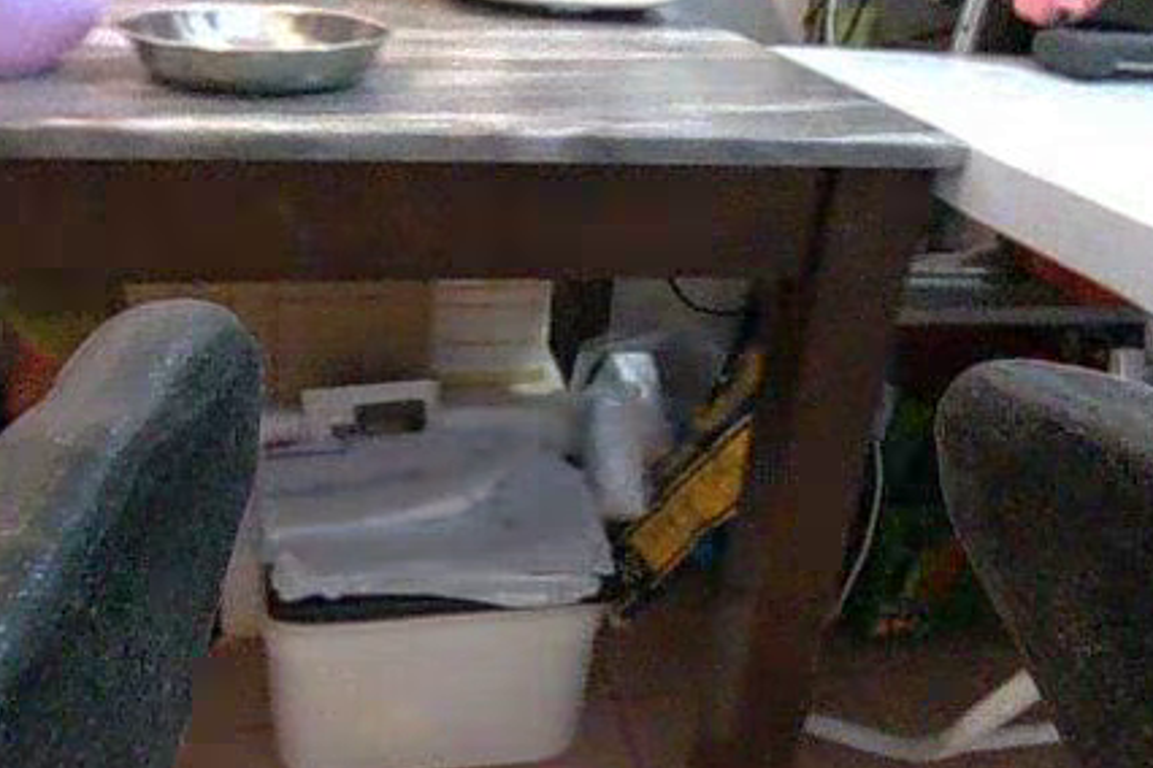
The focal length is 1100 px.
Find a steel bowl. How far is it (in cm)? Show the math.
Pixel: (179, 60)
Opposite edges: (139, 50), (377, 50)
Size in pixels = 377 - 139 = 238 px
Real size ≈ 12.9 cm
Depth = focal length × real size / size in pixels = 1100 × 12.9 / 238 = 59.6 cm
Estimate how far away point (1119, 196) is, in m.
0.552
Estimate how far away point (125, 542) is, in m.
0.070
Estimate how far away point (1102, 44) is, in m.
0.869
